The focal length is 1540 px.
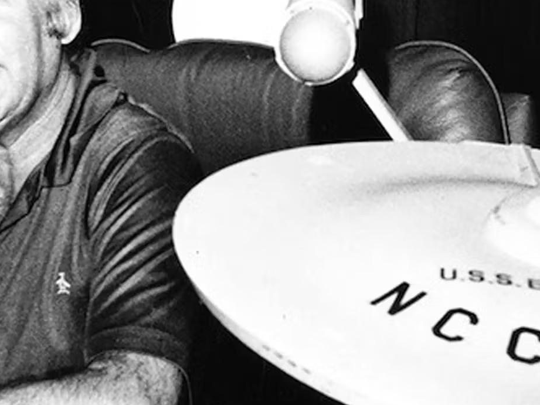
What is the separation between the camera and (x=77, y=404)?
1353mm

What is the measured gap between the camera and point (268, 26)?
2.21 m

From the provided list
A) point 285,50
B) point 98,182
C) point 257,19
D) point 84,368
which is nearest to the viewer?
point 285,50

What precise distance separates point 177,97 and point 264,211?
37.4 inches

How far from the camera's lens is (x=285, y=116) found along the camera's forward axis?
5.44 ft

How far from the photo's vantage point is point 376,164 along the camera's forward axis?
0.93 m

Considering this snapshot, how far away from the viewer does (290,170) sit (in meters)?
0.91

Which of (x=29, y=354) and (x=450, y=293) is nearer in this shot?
(x=450, y=293)

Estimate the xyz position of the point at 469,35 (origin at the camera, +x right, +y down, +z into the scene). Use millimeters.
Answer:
(427, -359, 3320)

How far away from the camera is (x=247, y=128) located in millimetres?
1699

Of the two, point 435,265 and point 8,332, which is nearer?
point 435,265

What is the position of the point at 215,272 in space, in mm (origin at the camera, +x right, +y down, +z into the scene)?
(-27, 35, 761)

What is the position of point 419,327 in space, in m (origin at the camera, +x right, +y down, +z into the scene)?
(0.07, 0.06, 0.73)

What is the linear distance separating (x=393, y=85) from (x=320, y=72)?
2.40 feet

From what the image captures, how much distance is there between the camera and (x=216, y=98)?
5.68 feet

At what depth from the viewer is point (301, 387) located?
66.1 inches

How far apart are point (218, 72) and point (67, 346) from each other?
352 millimetres

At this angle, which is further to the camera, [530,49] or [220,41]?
[530,49]

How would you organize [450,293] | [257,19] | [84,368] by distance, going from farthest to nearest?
[257,19] > [84,368] > [450,293]

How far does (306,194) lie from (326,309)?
136 millimetres

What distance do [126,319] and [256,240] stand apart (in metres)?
0.68

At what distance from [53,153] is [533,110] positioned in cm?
63

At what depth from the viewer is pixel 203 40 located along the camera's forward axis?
1.85 m
